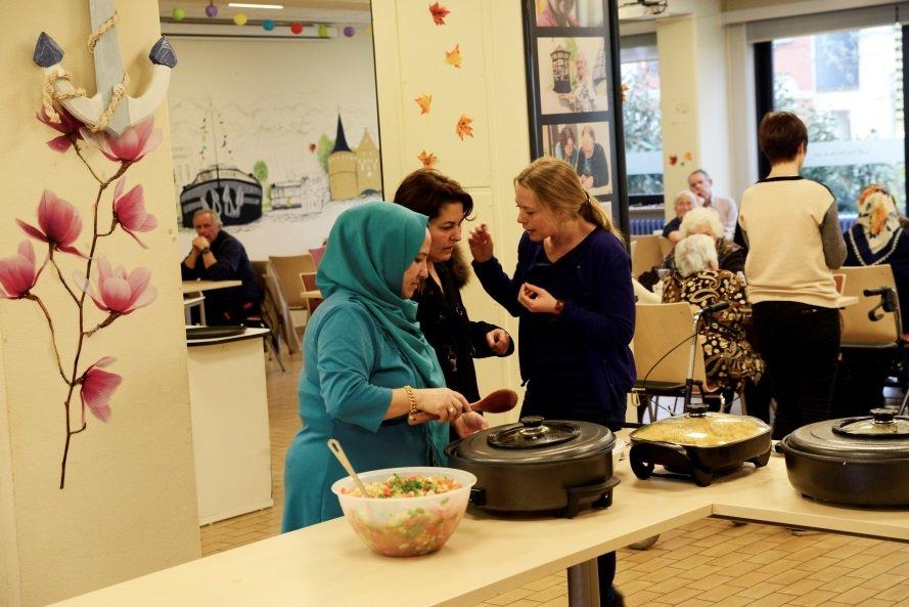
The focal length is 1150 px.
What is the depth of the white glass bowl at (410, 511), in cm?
205.5
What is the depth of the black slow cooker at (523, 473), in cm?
224.6
